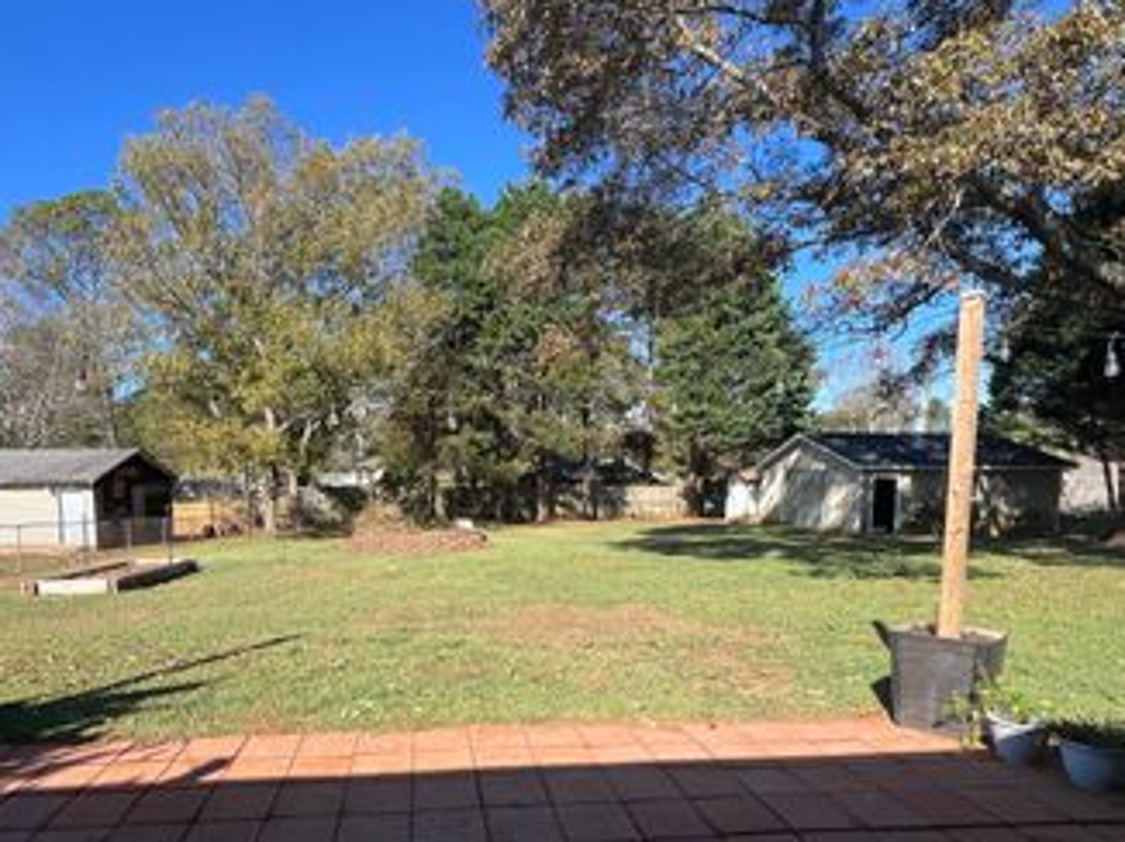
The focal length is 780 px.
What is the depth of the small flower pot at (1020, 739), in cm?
385.2
